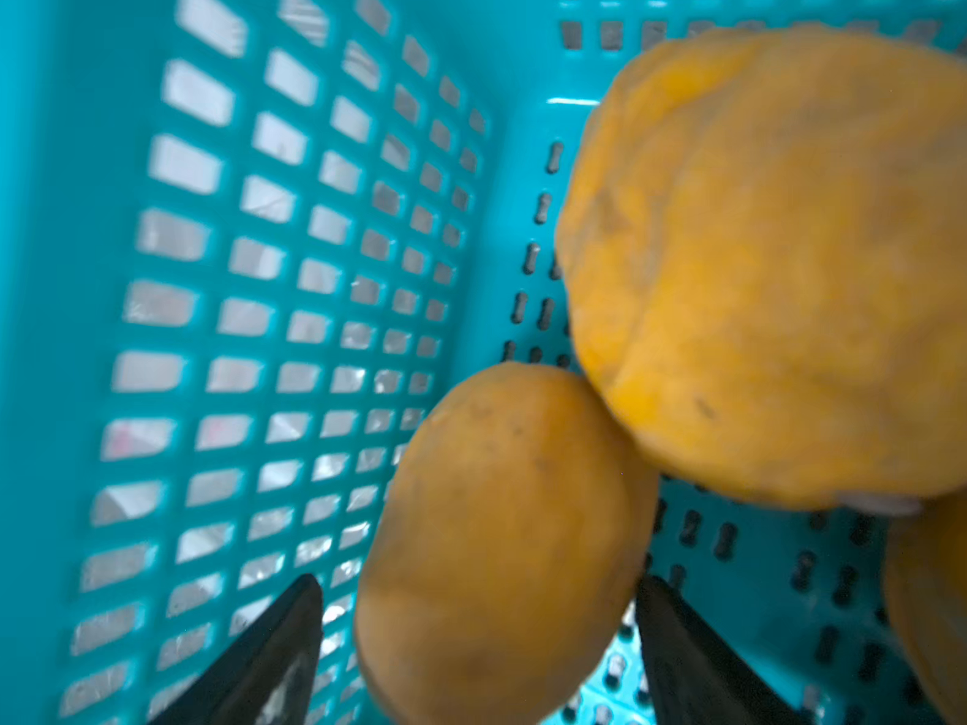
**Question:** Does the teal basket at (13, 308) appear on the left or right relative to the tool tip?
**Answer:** left

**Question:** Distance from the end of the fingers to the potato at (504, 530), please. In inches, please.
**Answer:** 1.0

